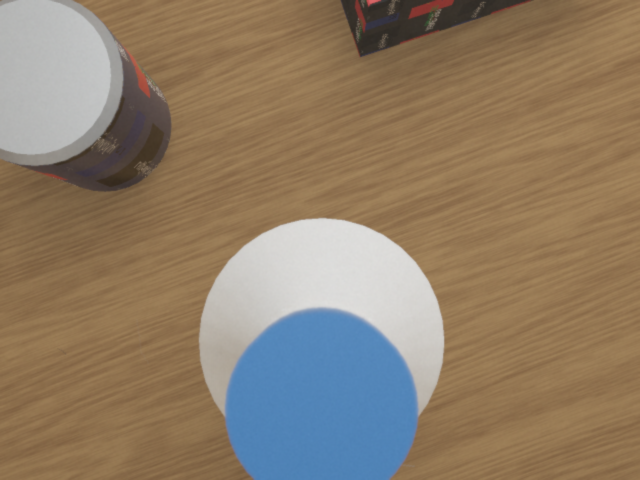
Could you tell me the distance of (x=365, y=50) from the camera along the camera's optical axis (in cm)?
41.1

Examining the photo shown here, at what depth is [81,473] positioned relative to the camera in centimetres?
41.2

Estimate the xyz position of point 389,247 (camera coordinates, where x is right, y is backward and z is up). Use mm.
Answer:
(21, -225, -2)

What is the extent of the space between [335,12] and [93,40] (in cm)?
16.0

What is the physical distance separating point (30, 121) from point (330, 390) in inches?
9.50

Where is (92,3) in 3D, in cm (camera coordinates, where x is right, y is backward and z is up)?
(-13.0, -42.4, 13.5)

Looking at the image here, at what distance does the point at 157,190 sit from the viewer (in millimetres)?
419

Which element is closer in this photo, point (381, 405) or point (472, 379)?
point (381, 405)

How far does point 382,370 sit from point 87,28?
24.9 cm

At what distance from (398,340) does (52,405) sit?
290 mm

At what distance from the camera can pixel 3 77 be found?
31.1 cm

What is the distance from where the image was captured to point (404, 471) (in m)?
0.412

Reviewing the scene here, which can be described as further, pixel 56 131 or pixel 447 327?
pixel 447 327

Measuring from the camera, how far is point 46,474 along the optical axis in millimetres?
412

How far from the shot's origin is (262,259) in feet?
0.699

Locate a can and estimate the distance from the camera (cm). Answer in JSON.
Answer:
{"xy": [76, 98], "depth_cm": 31.0}

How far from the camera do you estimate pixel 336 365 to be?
115mm

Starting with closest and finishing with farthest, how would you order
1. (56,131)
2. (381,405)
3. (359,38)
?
(381,405) → (56,131) → (359,38)
